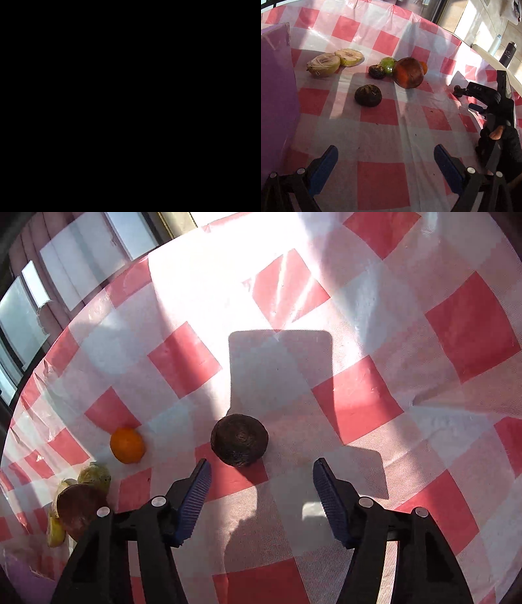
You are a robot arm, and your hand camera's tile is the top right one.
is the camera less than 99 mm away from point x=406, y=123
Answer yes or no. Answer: no
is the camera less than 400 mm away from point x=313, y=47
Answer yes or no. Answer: yes
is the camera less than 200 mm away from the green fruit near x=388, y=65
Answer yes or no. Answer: no
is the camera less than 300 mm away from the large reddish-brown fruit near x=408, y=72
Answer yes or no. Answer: yes
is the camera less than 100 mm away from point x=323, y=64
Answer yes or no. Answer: no
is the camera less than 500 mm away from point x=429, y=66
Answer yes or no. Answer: yes
